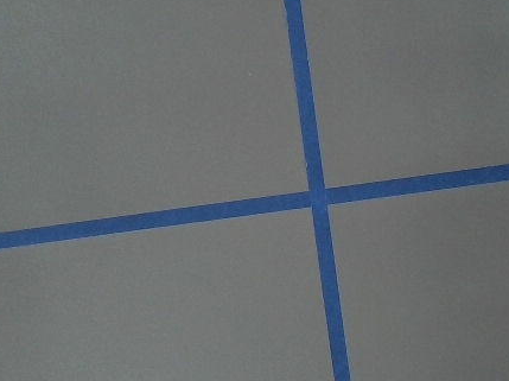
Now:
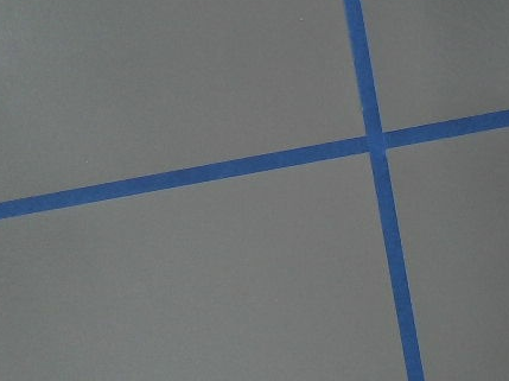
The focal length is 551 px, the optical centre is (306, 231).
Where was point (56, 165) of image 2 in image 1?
[12, 205]
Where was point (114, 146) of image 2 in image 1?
[68, 189]
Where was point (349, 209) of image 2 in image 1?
[290, 260]
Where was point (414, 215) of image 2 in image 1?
[352, 269]
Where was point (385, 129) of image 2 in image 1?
[327, 186]
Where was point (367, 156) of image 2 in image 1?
[309, 210]
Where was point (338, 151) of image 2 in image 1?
[282, 204]
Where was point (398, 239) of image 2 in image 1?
[335, 291]
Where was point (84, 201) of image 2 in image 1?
[38, 240]
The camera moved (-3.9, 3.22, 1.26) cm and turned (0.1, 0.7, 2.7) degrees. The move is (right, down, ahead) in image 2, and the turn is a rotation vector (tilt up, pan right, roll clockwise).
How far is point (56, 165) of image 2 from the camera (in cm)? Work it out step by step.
Match in image 1: (12, 205)
Lens distortion: small
Corrected for the turn = (12, 205) rotated by (-0.1, -0.7, -2.7) degrees = (2, 220)
Shift in y = 220 - 165 = 55 px
Pixels from centre = 220 - 231 = -11 px
Depth = (focal length · move down - pixels from centre · move ahead) / shift = (551 · 3.22 - (-11) · 1.26) / 55 = (1774.22 - (-13.86)) / 55 = 1788.08 / 55 = 32.5 cm
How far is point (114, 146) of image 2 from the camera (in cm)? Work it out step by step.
Match in image 1: (68, 189)
Lens distortion: small
Corrected for the turn = (68, 189) rotated by (-0.1, -0.7, -2.7) degrees = (58, 201)
Shift in x = 58 - 114 = -56 px
Pixels from centre = 58 - 306 = -248 px
Depth = (focal length · move right - pixels from centre · move ahead) / shift = (551 · (-3.9) - (-248) · 1.26) / (-56) = (-2148.9 - (-312.48)) / (-56) = -1836.42 / (-56) = 32.8 cm
